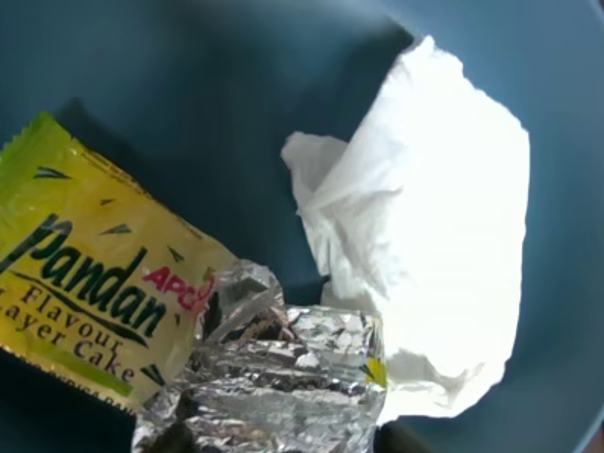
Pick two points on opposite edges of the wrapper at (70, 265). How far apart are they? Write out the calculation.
Real size ≈ 5.4 cm
Edge pixels: (8, 349), (134, 182)
Size in pixels = √((134 − 8)² + (349 − 182)²) = 209 px
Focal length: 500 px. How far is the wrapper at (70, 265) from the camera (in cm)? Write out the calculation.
Depth = focal length × real size / size in pixels = 500 × 5.4 / 209 = 12.9 cm
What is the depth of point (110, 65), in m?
0.153
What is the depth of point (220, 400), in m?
0.111
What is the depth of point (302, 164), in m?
0.157
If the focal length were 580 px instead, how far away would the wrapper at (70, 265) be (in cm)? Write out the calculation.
Depth = focal length × real size / size in pixels = 580 × 5.4 / 209 = 15.0 cm
